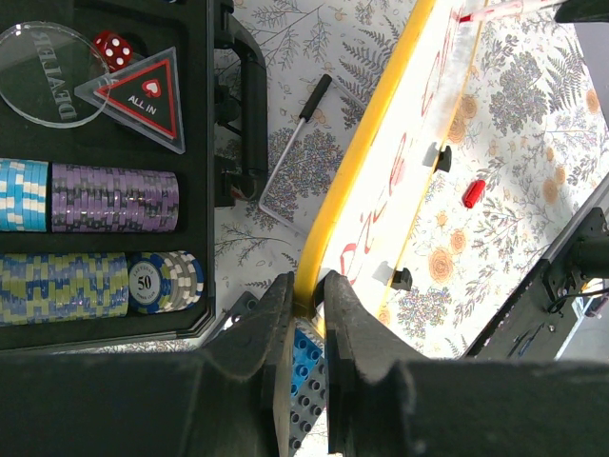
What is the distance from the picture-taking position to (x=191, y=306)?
0.275 metres

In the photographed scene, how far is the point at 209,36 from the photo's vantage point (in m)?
0.289

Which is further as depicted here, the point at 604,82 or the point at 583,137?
the point at 604,82

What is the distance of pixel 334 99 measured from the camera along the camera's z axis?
1.329 ft

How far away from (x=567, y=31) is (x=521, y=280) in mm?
421

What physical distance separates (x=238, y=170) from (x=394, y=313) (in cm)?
22.3

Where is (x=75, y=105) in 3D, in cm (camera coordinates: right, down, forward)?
(-13.4, -7.2, 24.3)

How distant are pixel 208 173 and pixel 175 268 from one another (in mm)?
68

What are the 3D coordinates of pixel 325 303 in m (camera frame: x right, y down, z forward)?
(0.006, 0.021, 0.115)

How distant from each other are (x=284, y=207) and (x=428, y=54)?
216mm

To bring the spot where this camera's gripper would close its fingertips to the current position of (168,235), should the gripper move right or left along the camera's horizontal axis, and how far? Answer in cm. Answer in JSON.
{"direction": "left", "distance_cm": 9.2}

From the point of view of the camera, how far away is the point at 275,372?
2.70 inches

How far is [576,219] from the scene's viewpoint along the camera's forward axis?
62.4cm

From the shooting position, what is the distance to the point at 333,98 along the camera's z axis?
1.327ft

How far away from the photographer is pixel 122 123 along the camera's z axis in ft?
0.858

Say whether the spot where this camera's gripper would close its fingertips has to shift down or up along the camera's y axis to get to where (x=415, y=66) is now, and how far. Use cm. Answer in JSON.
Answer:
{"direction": "up", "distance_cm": 8.2}

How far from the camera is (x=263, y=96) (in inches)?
13.51

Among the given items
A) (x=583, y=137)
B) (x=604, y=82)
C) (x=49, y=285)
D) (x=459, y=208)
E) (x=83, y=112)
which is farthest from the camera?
(x=604, y=82)

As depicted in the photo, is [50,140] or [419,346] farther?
[419,346]

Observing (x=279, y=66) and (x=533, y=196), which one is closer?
(x=279, y=66)

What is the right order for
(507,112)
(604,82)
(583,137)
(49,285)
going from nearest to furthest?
1. (49,285)
2. (507,112)
3. (583,137)
4. (604,82)

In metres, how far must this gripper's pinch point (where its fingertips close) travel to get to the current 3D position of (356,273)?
0.042

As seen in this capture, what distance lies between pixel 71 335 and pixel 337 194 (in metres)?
0.196

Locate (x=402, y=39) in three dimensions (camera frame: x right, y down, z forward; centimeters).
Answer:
(3.5, -6.8, 14.6)

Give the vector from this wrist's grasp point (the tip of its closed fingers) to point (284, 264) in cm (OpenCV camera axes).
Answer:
(-2.1, 1.2, 21.8)

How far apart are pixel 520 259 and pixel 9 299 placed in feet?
1.832

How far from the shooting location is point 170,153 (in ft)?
0.908
